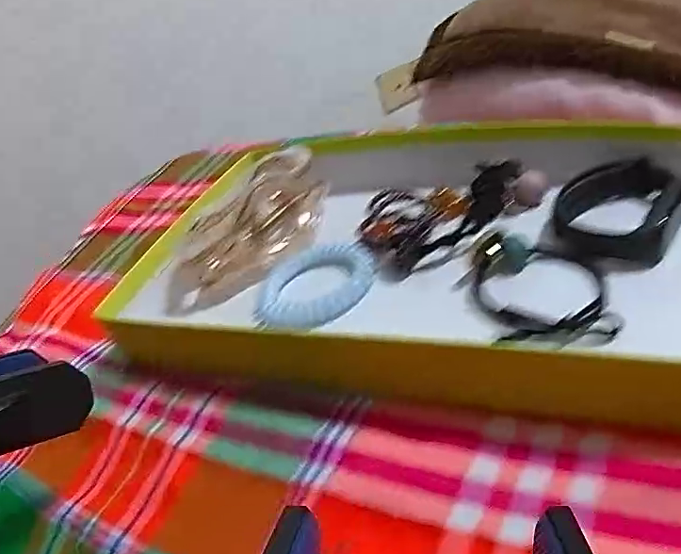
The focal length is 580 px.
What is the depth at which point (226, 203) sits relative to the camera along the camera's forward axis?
0.297 metres

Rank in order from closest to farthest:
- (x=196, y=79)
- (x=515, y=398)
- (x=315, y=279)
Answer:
1. (x=515, y=398)
2. (x=315, y=279)
3. (x=196, y=79)

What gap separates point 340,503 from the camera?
0.556 feet

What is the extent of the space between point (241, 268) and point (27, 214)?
750 millimetres

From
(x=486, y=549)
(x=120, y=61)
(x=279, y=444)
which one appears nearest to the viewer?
(x=486, y=549)

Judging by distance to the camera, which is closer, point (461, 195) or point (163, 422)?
point (163, 422)

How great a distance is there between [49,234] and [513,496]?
92.7cm

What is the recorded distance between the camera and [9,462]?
245mm

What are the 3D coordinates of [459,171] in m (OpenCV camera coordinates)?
(0.060, -0.056, 0.294)

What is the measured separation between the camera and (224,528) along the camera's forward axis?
0.177 metres

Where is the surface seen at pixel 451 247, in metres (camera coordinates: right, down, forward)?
(0.049, -0.014, 0.253)

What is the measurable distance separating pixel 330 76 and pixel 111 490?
1045 mm

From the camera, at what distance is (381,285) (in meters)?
0.249

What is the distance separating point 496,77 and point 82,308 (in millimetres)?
364

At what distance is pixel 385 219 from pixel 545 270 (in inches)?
3.13

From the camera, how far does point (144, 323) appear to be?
0.767 feet

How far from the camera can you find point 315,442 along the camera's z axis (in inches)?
7.60

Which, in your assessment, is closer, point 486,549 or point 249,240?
point 486,549

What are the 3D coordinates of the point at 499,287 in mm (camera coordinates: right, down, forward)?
(62, 4, 223)

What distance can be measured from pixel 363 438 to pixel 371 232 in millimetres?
108

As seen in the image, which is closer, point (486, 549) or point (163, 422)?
point (486, 549)

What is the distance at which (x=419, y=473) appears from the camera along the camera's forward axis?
0.553 feet

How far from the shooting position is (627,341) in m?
0.181
